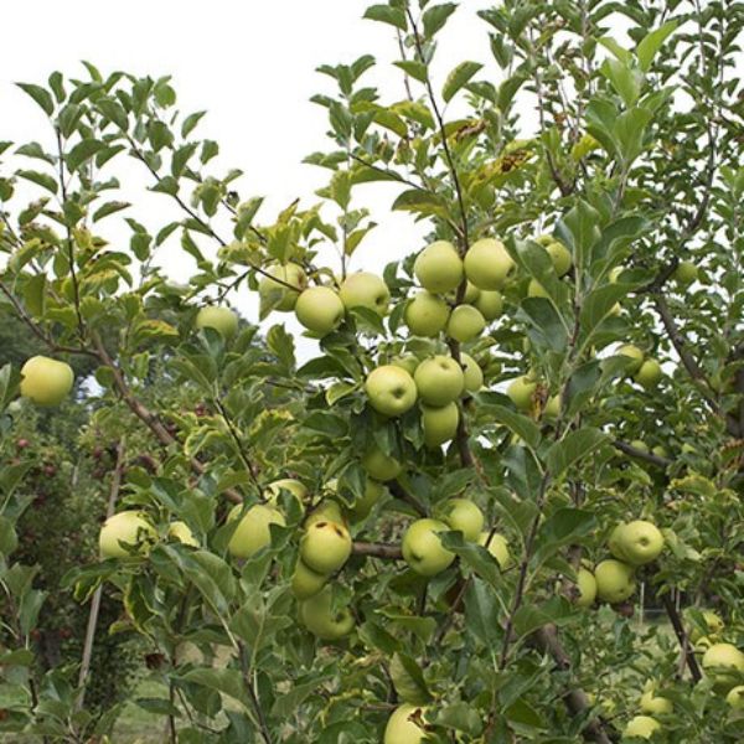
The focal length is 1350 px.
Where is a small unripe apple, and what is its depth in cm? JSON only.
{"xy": [252, 528], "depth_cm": 155.7}
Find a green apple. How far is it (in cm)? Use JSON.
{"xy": [127, 535], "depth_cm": 158.5}
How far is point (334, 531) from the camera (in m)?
1.559
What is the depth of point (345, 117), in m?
1.656
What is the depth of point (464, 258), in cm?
165.3
